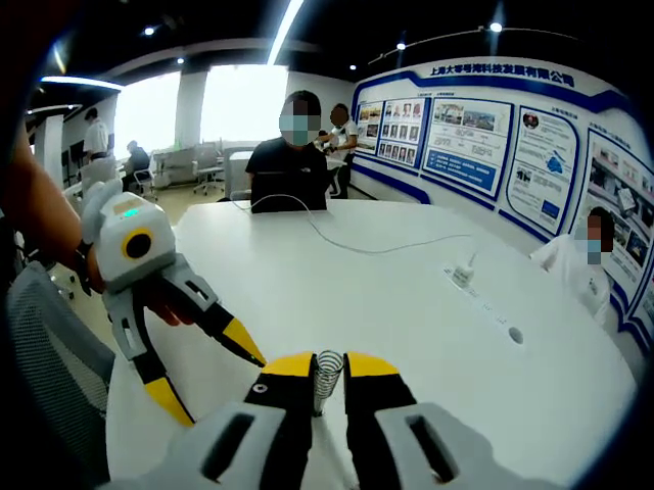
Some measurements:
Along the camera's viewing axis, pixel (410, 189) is 289.2 cm out.
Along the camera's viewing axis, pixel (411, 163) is 277.4 cm out.
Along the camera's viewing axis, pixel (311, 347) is 23.3 cm out.
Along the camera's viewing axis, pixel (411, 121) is 257.0 cm out.
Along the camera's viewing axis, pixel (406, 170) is 289.6 cm out.
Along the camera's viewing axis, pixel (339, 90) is 380.1 cm out.
